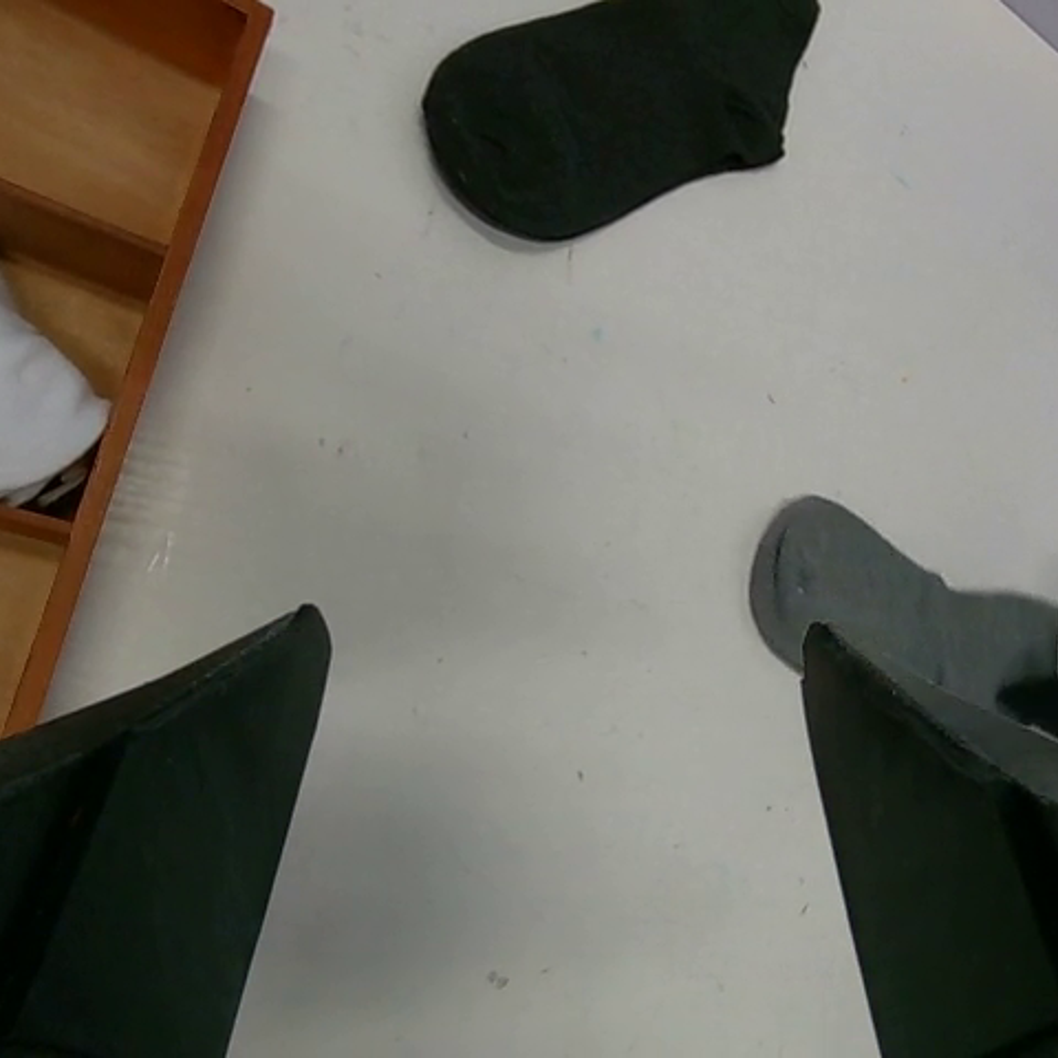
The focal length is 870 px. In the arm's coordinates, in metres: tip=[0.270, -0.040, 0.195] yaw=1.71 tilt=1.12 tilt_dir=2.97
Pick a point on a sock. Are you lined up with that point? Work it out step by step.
Sock: pixel (563, 120)
Where the gripper would land if it went straight down: (300, 646)
Offset right in the picture ≈ 0.089 m
Offset up in the picture ≈ 0.224 m
Picture right, in the arm's axes = (cos(yaw), sin(yaw)) = (cos(1.71), sin(1.71)) = (-0.139, 0.990)
Picture up, in the arm's axes = (-sin(yaw), cos(yaw)) = (-0.990, -0.139)
Move = offset right × picture right + offset up × picture up = 0.089 × (-0.139, 0.990) + 0.224 × (-0.990, -0.139) = (-0.234, 0.057) m
New position = tip + move = (0.270, -0.040) + (-0.234, 0.057) = (0.036, 0.017) m
Length of the move = √((-0.234)² + 0.057²) = 0.241 m
Lined up (within 0.02 m)? 0.241 ≥ 0.02, so no
